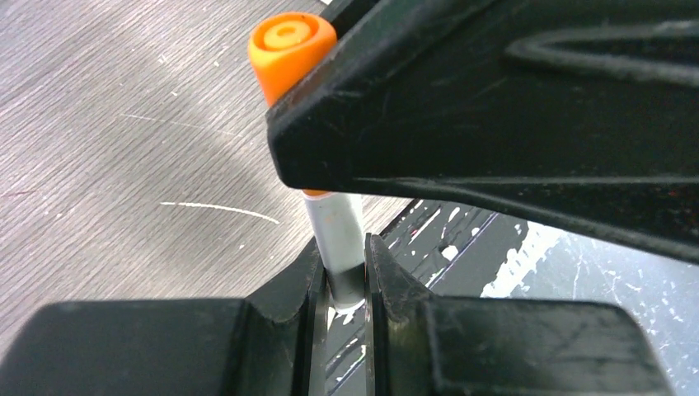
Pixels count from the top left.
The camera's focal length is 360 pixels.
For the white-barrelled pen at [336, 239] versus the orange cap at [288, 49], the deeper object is the white-barrelled pen.
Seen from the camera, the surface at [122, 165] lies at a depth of 22.9cm.
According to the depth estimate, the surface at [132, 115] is 22.9cm from the camera.
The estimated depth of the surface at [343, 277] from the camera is 11.0cm.
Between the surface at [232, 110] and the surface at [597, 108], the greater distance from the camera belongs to the surface at [232, 110].
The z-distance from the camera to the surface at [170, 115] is 23.6cm.
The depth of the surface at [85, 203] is 22.5cm.
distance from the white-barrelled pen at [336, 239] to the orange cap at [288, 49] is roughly 5.9cm
